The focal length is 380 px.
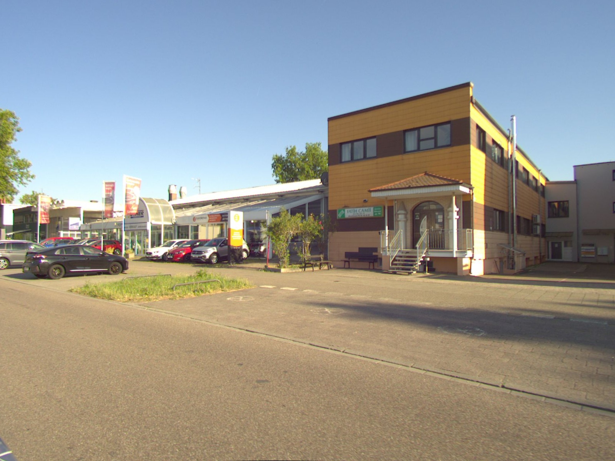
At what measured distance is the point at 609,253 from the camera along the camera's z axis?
127 ft

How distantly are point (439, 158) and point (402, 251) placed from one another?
4981 millimetres

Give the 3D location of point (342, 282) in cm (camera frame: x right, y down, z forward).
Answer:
(112, 166, 1271)

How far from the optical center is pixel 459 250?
1815cm

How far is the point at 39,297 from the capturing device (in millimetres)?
9208

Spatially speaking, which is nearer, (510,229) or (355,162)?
(355,162)

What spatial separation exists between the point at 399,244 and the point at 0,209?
7410cm

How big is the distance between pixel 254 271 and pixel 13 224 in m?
62.5

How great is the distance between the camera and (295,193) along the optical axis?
3247 centimetres

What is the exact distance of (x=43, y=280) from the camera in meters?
13.3

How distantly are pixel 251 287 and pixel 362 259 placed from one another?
460 inches

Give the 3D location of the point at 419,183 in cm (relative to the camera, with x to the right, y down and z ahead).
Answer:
(517, -215, 1827)

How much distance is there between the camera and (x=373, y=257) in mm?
21256

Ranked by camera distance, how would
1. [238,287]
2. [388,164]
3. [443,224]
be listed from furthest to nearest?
[388,164] → [443,224] → [238,287]

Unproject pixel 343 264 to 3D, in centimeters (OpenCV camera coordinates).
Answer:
(203, 191, 2217)

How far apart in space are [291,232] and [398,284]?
28.6ft

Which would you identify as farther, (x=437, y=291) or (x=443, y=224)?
(x=443, y=224)

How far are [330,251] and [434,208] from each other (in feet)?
21.2

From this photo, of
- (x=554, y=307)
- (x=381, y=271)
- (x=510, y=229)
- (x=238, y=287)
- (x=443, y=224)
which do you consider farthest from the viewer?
(x=510, y=229)

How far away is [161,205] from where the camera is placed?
3153cm

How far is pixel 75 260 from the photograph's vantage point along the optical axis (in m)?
16.3

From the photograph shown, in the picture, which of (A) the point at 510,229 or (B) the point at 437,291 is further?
(A) the point at 510,229

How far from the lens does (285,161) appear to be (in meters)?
75.2
